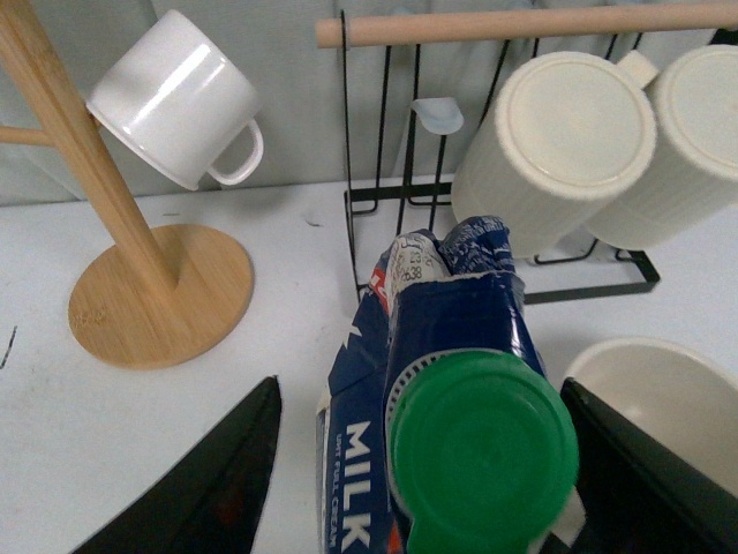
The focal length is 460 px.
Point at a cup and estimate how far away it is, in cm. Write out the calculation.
Location: (175, 100)
Endpoints: (143, 159), (234, 67)
Span in pixels = √((234 - 143)² + (159 - 67)²) = 129 px
Physical span ≈ 6.5 cm
Distance = focal length · physical span / span in pixels = 460 · 6.5 / 129 = 23.2 cm
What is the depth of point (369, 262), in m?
0.359
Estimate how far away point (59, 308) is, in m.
0.333
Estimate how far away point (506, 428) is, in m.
0.066
